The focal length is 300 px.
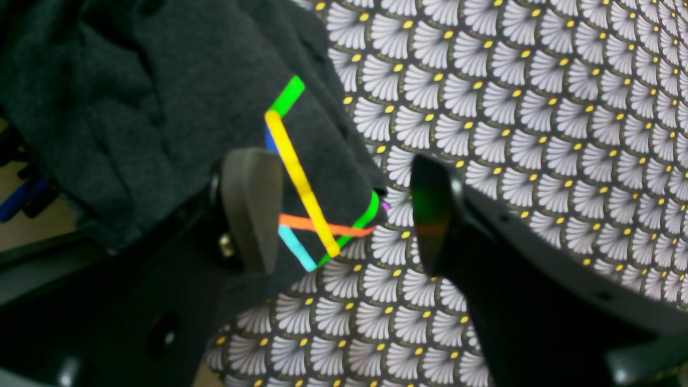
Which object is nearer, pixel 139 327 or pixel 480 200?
pixel 139 327

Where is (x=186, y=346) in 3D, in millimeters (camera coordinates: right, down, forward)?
(-39, 38, 72)

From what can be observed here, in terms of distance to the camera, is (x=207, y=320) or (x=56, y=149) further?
(x=56, y=149)

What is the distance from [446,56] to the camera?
7.49 inches

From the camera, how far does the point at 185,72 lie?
0.12 m

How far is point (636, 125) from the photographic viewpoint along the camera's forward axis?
211mm

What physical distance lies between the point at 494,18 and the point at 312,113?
150 millimetres

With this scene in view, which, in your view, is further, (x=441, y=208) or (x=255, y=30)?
(x=255, y=30)

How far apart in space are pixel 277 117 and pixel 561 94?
7.73 inches

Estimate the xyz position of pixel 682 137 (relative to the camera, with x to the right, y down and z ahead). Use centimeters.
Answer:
(25.4, -4.3, 21.7)

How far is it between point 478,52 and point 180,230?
203 millimetres

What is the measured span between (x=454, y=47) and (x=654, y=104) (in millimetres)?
160

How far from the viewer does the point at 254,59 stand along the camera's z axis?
124 mm

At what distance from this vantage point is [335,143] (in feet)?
0.46

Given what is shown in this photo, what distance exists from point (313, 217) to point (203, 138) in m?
0.06

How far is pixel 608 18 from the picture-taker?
0.663 feet

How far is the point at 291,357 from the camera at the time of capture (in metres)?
0.19

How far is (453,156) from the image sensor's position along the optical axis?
7.74 inches

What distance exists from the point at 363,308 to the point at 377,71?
154 mm

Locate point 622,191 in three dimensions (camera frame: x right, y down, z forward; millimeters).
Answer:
(204, -2, 214)

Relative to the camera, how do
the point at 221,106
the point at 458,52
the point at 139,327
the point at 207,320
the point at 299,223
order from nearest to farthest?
the point at 139,327, the point at 207,320, the point at 221,106, the point at 299,223, the point at 458,52

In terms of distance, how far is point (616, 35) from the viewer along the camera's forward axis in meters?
0.20

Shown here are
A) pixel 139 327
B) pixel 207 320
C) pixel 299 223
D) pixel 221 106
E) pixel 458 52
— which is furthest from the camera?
pixel 458 52
